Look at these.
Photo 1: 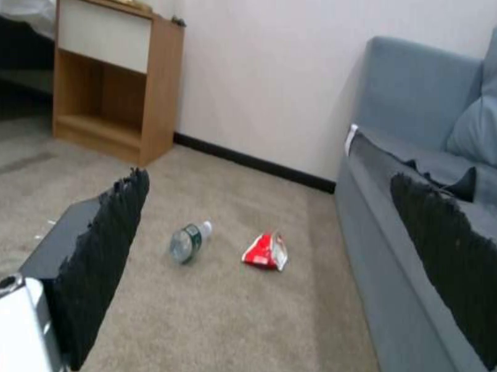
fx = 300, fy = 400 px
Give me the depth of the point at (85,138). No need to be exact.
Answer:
121 cm
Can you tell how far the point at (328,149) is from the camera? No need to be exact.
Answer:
147 cm
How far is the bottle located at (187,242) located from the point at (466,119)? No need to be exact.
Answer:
109 cm
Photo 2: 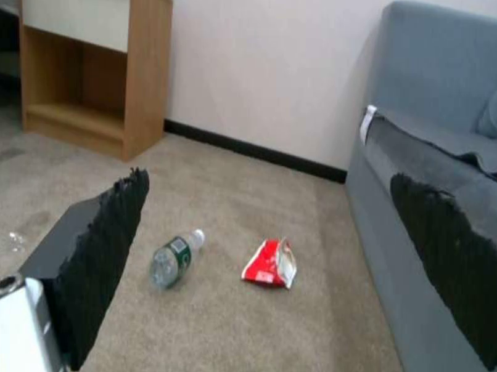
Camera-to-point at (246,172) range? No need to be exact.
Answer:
121 cm
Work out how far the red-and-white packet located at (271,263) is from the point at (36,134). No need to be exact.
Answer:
92 cm
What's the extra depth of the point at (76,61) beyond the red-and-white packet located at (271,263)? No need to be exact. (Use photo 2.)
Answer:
53 cm
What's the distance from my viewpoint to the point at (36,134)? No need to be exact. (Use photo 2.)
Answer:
105 cm
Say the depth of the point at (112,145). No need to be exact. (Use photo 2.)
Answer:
103 cm
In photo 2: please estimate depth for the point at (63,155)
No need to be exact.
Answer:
96 cm
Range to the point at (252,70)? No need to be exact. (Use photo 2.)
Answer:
129 cm
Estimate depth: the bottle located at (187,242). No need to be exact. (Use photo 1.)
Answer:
72 cm
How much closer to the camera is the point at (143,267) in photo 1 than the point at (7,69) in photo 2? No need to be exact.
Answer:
70 cm
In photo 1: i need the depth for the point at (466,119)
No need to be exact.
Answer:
113 cm
